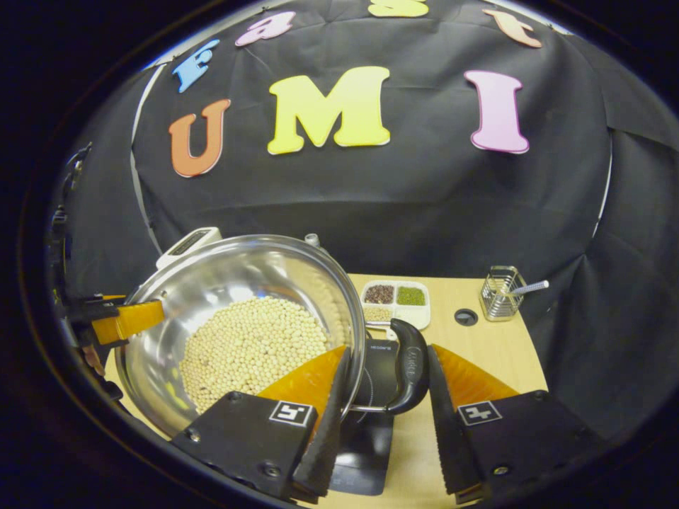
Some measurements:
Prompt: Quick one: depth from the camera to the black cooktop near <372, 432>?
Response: 21.9 cm

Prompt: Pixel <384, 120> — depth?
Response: 51.6 cm

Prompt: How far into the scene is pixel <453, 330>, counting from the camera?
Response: 40.4 cm

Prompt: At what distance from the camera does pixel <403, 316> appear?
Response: 45.5 cm

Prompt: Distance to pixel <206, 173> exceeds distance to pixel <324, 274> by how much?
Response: 44.6 cm

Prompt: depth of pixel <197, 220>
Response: 75.4 cm

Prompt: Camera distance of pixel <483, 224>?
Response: 56.9 cm

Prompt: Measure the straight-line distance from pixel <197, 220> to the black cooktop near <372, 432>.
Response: 90.0 cm

